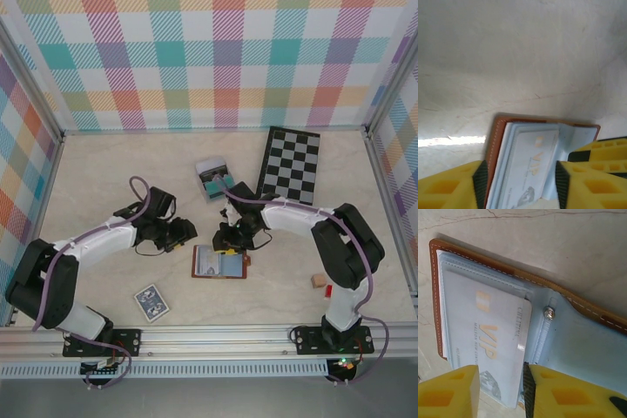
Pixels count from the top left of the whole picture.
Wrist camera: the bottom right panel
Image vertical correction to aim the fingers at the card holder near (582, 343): up
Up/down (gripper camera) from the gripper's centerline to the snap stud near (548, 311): up
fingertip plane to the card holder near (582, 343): 6mm
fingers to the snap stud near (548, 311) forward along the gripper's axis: 13mm
